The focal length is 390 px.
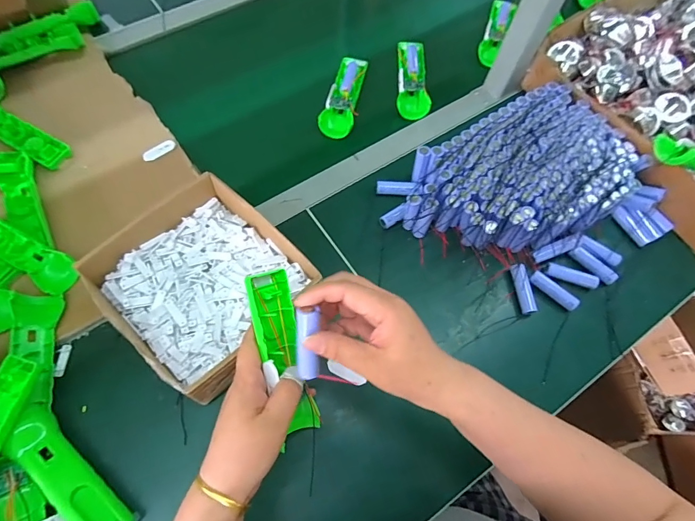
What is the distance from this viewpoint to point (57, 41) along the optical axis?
64.0cm

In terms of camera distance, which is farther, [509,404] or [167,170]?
[167,170]

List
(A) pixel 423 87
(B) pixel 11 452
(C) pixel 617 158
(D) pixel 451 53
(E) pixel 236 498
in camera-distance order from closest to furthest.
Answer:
(E) pixel 236 498 → (B) pixel 11 452 → (C) pixel 617 158 → (A) pixel 423 87 → (D) pixel 451 53

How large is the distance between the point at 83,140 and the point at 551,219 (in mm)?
676

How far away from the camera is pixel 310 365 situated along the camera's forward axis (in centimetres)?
32.7

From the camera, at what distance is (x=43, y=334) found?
452 millimetres

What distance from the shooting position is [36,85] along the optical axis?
2.037ft

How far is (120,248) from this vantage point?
0.468m

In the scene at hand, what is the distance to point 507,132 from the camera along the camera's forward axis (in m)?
0.553

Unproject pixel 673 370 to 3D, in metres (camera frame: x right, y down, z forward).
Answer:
(0.632, 0.213, 0.759)

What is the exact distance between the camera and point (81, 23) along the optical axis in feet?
2.222

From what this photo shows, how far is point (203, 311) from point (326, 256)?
0.175 meters

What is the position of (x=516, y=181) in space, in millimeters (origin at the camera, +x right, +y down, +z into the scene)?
(221, -102, 516)

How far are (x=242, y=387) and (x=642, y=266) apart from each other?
0.558m

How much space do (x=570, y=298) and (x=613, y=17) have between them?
478mm

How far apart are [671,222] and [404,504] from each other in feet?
1.760

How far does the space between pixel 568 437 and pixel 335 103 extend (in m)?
0.540

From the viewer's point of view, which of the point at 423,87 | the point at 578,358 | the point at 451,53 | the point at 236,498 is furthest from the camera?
the point at 451,53

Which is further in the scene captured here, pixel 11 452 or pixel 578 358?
pixel 578 358

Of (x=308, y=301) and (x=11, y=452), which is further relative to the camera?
(x=11, y=452)

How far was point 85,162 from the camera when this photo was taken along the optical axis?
0.580 m

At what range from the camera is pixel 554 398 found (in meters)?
0.464

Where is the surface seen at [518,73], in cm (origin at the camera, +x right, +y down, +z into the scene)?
(27.0, -29.5, 63.0)
